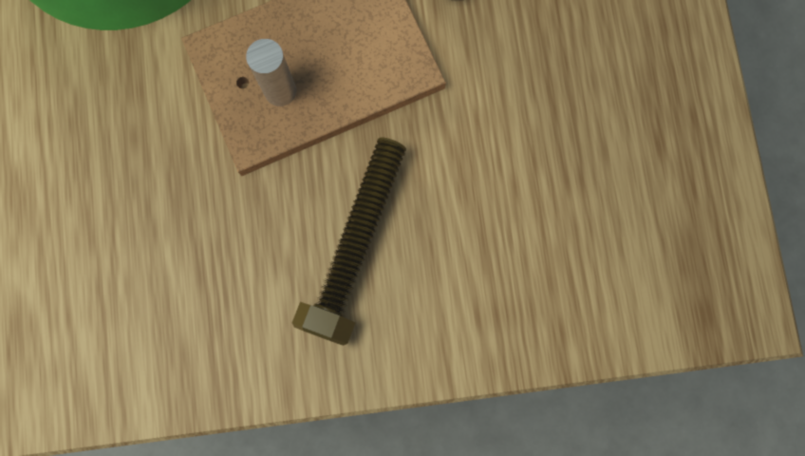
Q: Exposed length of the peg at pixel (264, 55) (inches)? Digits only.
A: 2
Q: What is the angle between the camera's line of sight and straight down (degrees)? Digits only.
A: 10
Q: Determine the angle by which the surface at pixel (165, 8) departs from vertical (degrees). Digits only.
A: 4
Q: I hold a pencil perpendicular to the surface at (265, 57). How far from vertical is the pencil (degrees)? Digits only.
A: 0
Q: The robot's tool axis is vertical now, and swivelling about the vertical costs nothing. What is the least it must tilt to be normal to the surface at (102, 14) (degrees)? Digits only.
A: 86
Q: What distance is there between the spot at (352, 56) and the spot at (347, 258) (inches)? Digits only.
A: 4
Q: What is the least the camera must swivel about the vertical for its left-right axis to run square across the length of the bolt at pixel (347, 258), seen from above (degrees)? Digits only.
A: 20
